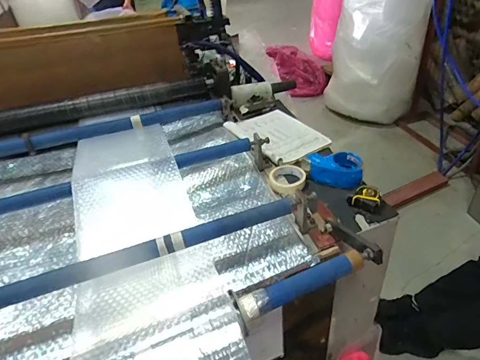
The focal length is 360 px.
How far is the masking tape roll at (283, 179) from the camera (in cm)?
92.8
